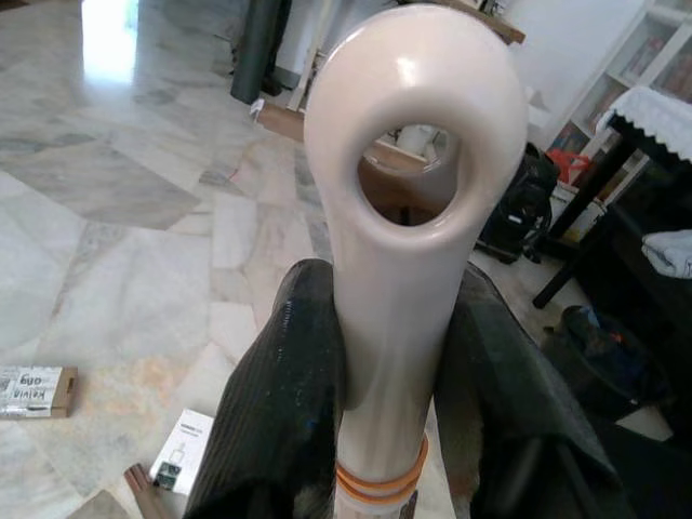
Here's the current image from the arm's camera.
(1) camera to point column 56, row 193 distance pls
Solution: Estimated at 112 cm.
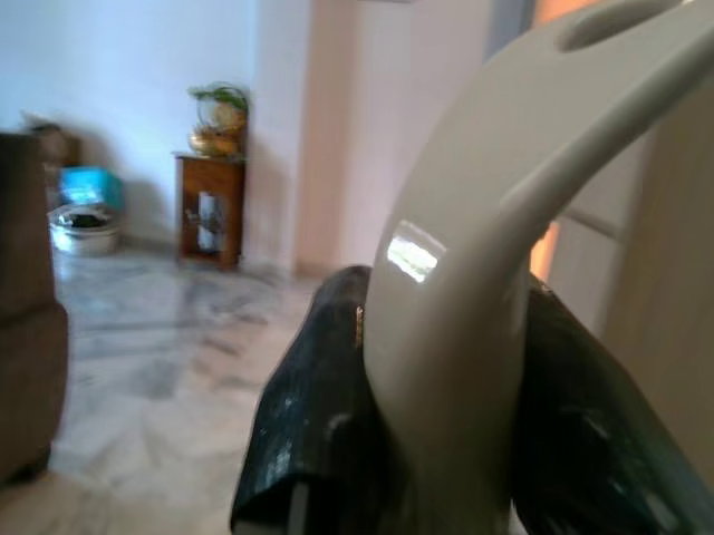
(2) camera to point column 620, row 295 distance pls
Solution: Estimated at 75 cm.
